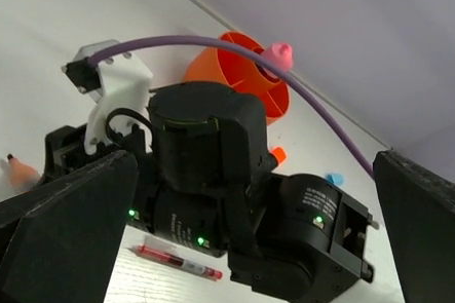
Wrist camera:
> quick check: the marker @ column 142, row 252 left or right of the tool tip
left
> how far do I still have to push forward to be even with the marker @ column 142, row 252
[cm]
7.1
